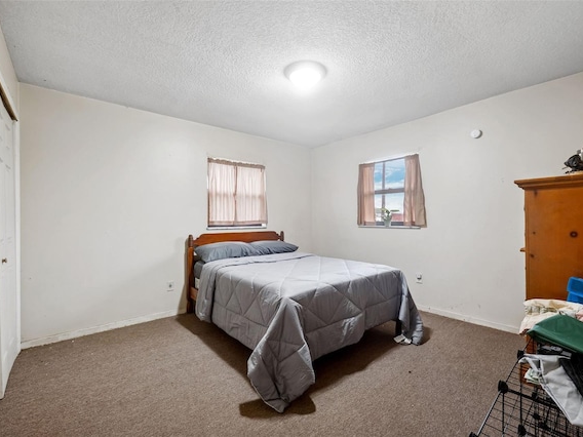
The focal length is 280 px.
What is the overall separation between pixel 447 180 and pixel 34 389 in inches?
168

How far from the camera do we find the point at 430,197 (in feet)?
11.5

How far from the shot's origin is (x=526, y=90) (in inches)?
107

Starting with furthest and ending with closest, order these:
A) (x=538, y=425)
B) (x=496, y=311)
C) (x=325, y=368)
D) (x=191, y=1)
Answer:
(x=496, y=311) > (x=325, y=368) > (x=191, y=1) > (x=538, y=425)

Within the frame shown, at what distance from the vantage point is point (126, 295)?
10.7 feet

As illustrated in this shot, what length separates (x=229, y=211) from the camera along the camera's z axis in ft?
13.5

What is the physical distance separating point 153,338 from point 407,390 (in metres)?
2.40

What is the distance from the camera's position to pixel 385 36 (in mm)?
1971

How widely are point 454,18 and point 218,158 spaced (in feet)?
10.1

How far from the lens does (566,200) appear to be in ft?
6.27

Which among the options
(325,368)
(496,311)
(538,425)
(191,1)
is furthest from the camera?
(496,311)

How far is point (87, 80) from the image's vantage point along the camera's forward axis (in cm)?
269

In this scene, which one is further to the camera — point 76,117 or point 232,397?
point 76,117

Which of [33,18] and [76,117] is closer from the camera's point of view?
[33,18]

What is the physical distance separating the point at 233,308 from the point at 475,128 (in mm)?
3214

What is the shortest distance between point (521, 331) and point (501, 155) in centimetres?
233

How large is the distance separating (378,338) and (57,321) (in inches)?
125

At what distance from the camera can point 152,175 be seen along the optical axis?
11.4ft

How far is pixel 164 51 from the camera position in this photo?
7.27 ft

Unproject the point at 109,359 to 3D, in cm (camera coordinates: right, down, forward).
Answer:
(-155, 121, 244)

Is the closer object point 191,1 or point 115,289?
point 191,1

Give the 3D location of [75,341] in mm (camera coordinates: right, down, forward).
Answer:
(-2132, 1213, 2842)

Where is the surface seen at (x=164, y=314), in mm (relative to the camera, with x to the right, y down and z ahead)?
(-1559, 1184, 3508)
